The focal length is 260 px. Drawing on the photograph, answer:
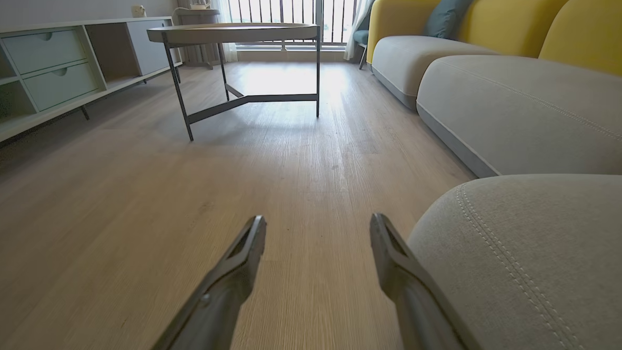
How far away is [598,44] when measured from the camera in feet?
3.036

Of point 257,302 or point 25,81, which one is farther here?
point 25,81

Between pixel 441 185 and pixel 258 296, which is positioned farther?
pixel 441 185

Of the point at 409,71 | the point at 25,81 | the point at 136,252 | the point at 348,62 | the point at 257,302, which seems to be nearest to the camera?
the point at 257,302

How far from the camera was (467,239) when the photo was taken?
25.5cm

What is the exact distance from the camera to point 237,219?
778mm

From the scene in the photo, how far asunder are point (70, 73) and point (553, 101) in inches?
74.99

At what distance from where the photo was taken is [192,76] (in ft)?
8.374

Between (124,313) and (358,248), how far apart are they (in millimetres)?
540

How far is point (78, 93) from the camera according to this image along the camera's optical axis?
1.302 m

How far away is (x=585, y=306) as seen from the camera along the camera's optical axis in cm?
16.1

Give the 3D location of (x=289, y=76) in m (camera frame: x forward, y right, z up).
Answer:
(2.439, -0.195, 0.920)

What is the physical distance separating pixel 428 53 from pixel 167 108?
1.618m

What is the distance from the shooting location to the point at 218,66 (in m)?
2.962

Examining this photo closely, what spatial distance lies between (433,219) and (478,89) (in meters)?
0.769

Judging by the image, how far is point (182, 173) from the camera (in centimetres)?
100.7

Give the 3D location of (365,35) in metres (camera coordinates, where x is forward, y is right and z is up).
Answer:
(2.744, 0.586, 1.483)

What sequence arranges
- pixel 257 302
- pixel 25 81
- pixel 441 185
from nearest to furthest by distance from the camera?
pixel 257 302 → pixel 441 185 → pixel 25 81

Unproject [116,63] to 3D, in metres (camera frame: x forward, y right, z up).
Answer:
(1.688, -1.270, 0.731)

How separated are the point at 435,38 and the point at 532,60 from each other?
3.135 ft

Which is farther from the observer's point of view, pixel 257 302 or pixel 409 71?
pixel 409 71

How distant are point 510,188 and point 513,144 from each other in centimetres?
54.7

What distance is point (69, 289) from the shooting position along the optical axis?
579 millimetres
